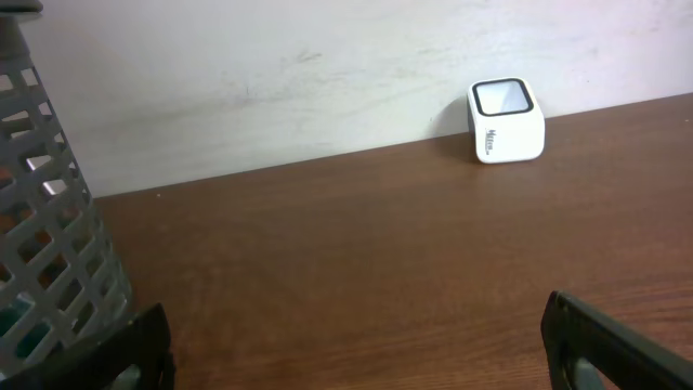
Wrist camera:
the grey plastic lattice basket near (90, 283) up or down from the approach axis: down
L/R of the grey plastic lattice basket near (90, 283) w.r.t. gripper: left
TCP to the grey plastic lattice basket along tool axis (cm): 15.7
